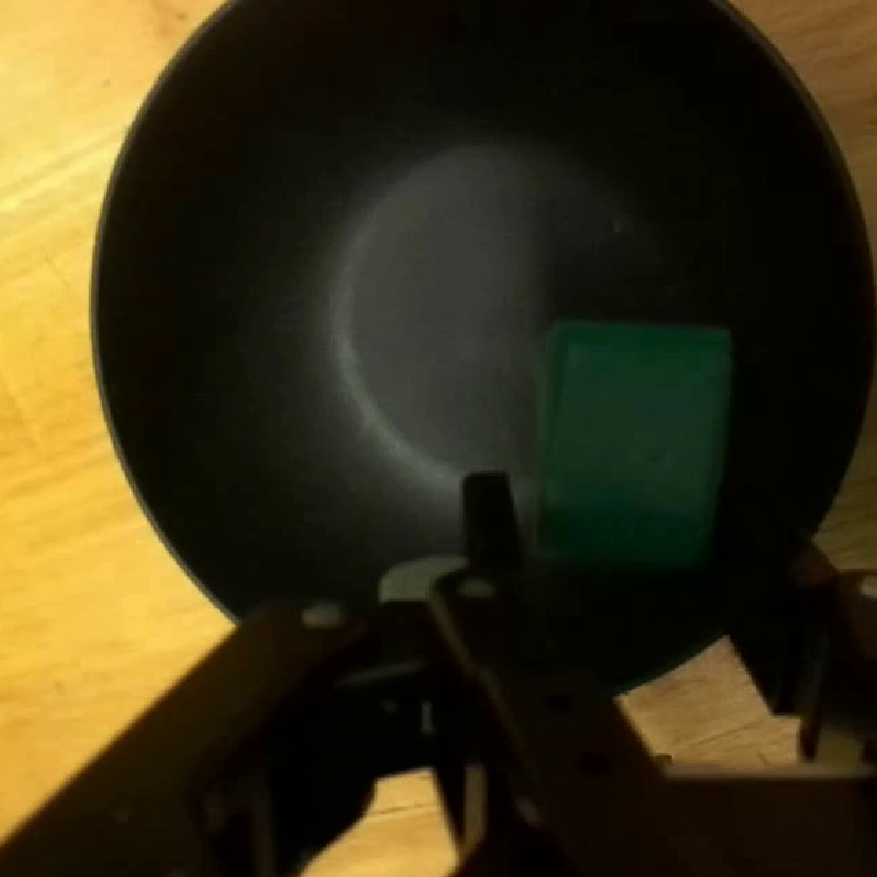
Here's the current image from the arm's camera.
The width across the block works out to three centimetres.
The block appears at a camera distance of sixteen centimetres.
